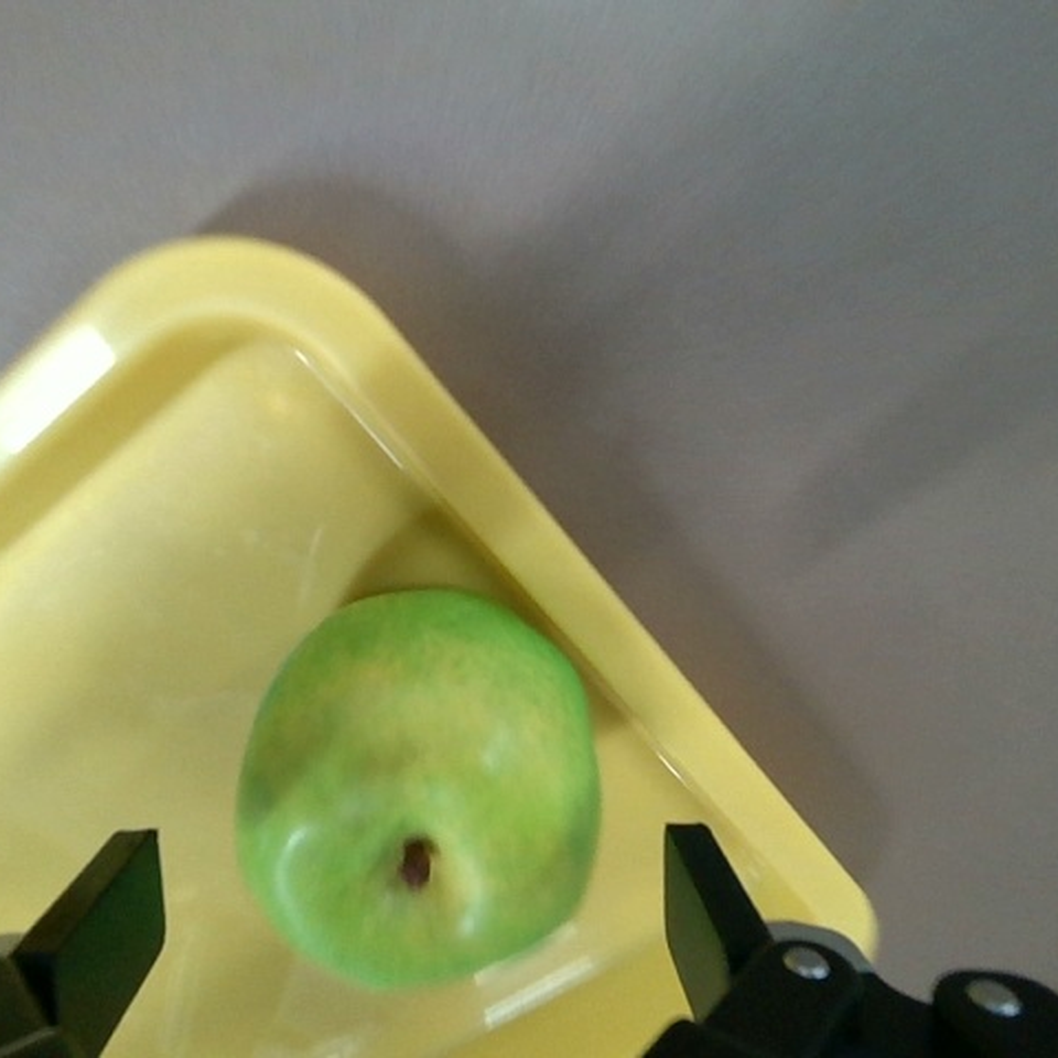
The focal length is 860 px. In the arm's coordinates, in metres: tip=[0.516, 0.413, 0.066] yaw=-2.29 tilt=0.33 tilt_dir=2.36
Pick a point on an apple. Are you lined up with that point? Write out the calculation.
Apple: pixel (417, 785)
Spot straight below the gripper: (414, 842)
Error right in the image ≈ 0.002 m
Error up in the image ≈ 0.015 m
Image right, in the arm's axes = (cos(yaw), sin(yaw)) = (cos(-2.29), sin(-2.29)) = (-0.659, -0.752)
Image up, in the arm's axes = (-sin(yaw), cos(yaw)) = (0.752, -0.659)
Move = error right · image right + error up · image up = 0.002 · (-0.659, -0.752) + 0.015 · (0.752, -0.659) = (0.010, -0.011) m
Goal = tip + move = (0.516, 0.413) + (0.010, -0.011) = (0.526, 0.402) m
Length of the move = √(0.010² + (-0.011)²) = 0.015 m
Lined up (within 0.02 m)? 0.015 < 0.02, so yes
